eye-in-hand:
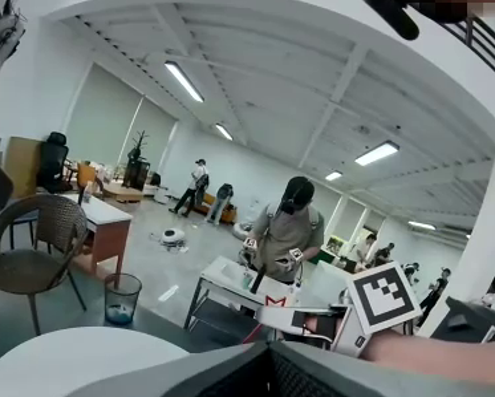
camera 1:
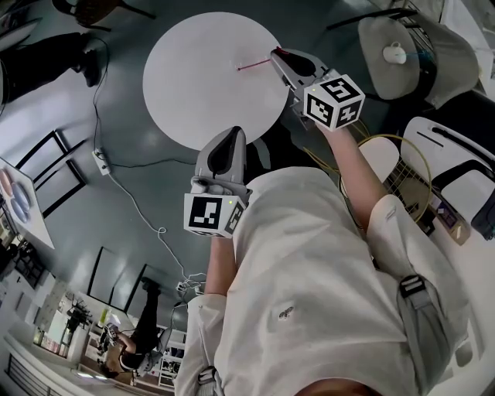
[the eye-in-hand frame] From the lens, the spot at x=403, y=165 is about 287 cm away.
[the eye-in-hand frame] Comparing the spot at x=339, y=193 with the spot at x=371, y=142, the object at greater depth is the spot at x=339, y=193.
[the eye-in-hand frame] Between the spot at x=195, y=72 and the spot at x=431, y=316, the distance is 437 cm.
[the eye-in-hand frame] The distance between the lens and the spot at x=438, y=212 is 347 cm.
